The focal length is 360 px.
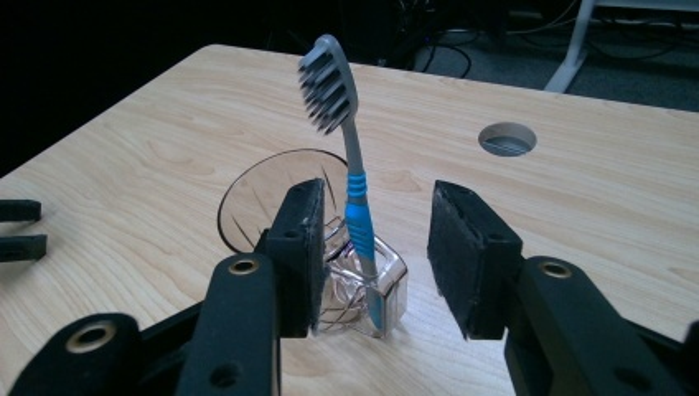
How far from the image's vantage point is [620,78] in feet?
4.505

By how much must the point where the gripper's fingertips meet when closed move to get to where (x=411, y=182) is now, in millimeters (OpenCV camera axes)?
(47, -20, 207)

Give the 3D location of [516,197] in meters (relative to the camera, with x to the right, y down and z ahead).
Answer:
(0.134, 0.000, 0.286)

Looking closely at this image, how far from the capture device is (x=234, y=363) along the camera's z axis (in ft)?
0.159

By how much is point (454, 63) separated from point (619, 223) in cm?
158.6

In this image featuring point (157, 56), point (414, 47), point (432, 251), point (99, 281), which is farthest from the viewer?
point (414, 47)

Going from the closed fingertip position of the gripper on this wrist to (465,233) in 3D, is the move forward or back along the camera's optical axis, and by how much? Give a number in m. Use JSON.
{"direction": "back", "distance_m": 0.033}

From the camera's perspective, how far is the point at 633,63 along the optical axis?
1421mm

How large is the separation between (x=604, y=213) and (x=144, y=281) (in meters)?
0.368

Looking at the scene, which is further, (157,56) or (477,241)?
(157,56)

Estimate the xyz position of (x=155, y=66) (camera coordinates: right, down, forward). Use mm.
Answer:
(-569, -386, 1050)

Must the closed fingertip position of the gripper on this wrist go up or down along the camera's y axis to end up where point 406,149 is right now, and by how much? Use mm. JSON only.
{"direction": "up", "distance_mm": 54}

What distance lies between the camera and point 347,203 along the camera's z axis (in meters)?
0.155

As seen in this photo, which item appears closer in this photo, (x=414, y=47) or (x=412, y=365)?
(x=412, y=365)

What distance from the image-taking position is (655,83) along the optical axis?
1319 mm

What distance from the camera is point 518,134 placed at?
1.137ft

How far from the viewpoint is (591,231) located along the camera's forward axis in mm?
252

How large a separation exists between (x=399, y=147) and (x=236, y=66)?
0.342 metres

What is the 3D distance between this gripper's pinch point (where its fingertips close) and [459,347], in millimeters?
148

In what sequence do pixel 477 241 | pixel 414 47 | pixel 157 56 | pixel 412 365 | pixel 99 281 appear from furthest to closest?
pixel 414 47, pixel 157 56, pixel 99 281, pixel 412 365, pixel 477 241

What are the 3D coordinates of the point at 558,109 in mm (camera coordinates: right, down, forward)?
(203, -85, 346)

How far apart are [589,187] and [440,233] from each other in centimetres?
24.6

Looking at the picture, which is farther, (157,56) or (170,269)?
(157,56)

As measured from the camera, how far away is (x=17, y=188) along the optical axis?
1.467ft

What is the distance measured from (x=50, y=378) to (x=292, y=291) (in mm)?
40

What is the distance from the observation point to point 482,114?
36.3cm

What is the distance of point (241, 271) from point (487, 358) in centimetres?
19.2
